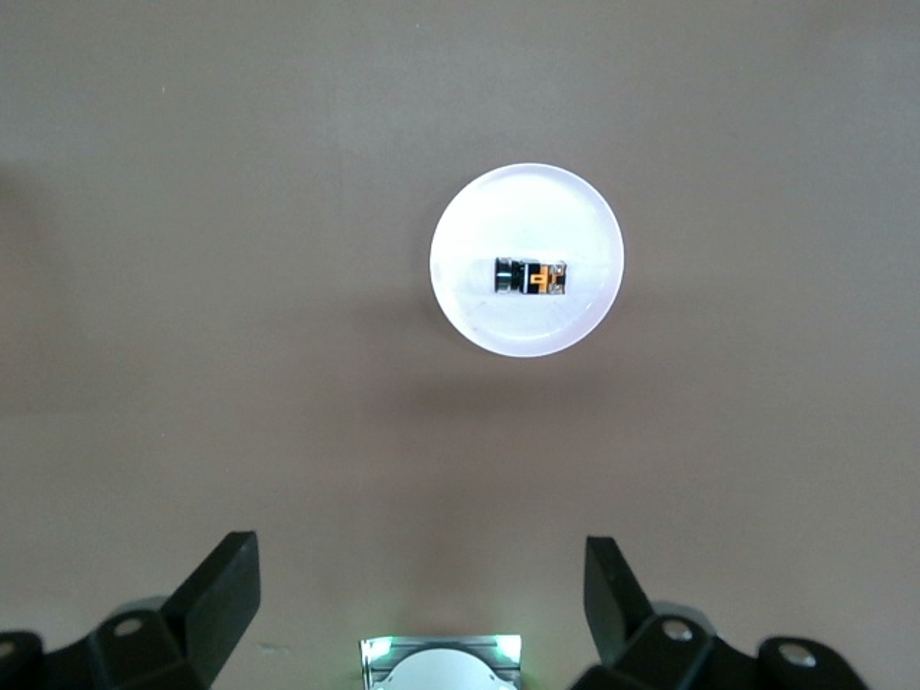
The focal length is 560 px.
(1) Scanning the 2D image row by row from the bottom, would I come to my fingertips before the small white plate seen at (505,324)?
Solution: yes
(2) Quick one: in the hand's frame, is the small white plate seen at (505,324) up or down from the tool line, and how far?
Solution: 37 millimetres up
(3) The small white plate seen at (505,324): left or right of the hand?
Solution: right
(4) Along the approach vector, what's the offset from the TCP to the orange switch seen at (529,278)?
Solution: about 367 millimetres
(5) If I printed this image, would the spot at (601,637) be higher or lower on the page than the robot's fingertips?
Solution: lower
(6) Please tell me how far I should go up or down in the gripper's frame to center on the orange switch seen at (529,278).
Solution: 83 millimetres up
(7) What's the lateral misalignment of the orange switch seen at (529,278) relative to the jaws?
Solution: 76 millimetres right
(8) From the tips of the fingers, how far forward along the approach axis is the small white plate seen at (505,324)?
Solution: about 407 millimetres
